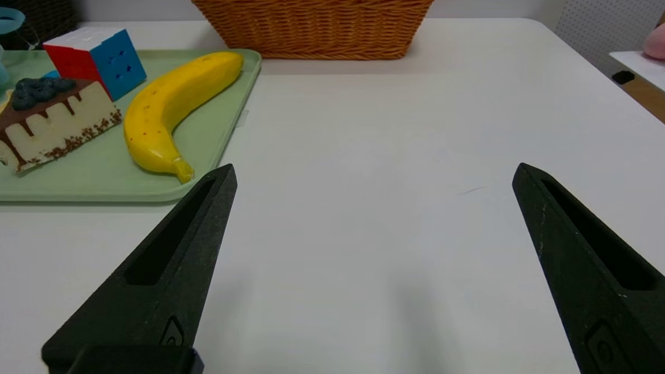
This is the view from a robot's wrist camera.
Question: How far is the orange-tan basket located at (318, 21) beyond the surface at (634, 175) as seen from the camera?
Answer: Behind the surface at (634, 175), at a greater camera distance, sits the orange-tan basket located at (318, 21), by 13.6 centimeters.

Question: If you measured straight from the surface at (634, 175) to the orange-tan basket located at (318, 21) with a ruler, what would you get?
Answer: distance from the surface at (634, 175) to the orange-tan basket located at (318, 21) is roughly 33.7 centimeters

Question: Work out how far the surface at (587, 30) is from the surface at (187, 129).
Answer: The 3D distance between the surface at (587, 30) and the surface at (187, 129) comes to 153.0 centimeters.

Question: Compute the norm of the vector from the surface at (511, 75) to the surface at (91, 13).
Answer: The direct distance between the surface at (511, 75) and the surface at (91, 13) works out to 63.9 centimeters.

Question: Estimate the distance from the camera to the surface at (511, 75).
Answer: The distance between the camera and the surface at (511, 75) comes out to 41.9 centimeters.

Question: What's the spatial distance between the surface at (149, 325) and the surface at (230, 131)?
Answer: The real-world distance between the surface at (149, 325) and the surface at (230, 131) is approximately 27.9 centimeters.

